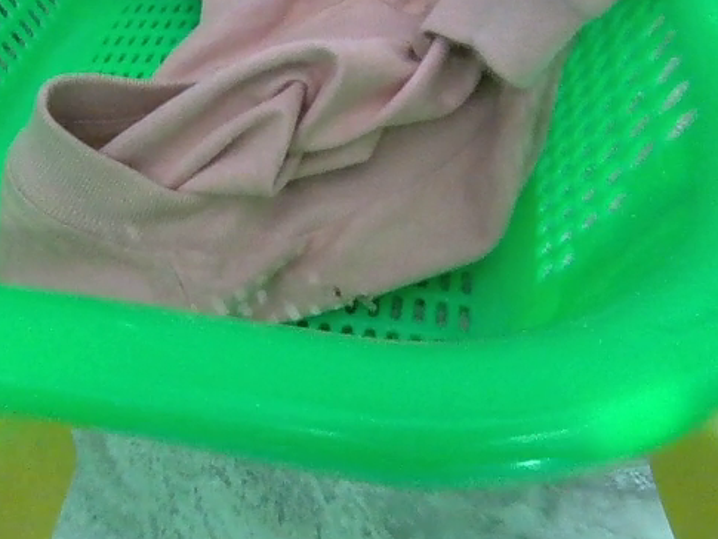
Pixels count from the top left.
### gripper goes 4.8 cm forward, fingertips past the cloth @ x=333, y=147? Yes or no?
No

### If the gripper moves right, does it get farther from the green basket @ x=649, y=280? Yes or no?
No

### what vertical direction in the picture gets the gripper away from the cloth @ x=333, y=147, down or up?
Down

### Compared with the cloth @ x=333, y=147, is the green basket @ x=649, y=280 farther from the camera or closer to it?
Closer

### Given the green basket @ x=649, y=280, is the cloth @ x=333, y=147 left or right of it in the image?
Left

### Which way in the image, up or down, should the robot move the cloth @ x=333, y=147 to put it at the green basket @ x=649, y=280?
Down

